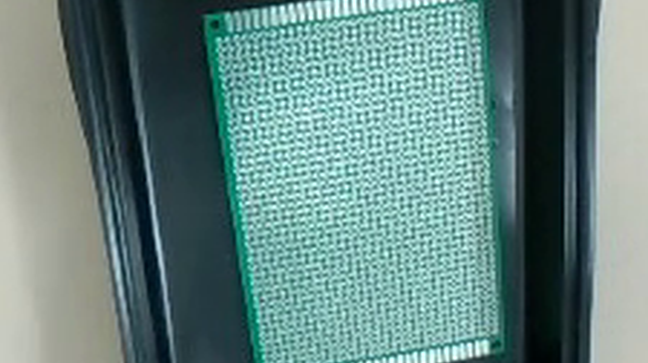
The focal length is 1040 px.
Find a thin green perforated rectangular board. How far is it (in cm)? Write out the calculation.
Position in the image: (352, 96)
Endpoints: (231, 205), (494, 169)
Apparent span = √((494 − 231)² + (205 − 169)²) = 265 px
Physical span ≈ 7.8 cm
Depth = focal length × physical span ÷ apparent span = 1040 × 7.8 ÷ 265 = 30.6 cm
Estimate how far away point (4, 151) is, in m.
0.290
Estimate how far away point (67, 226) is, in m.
0.299
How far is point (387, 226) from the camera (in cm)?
30.5
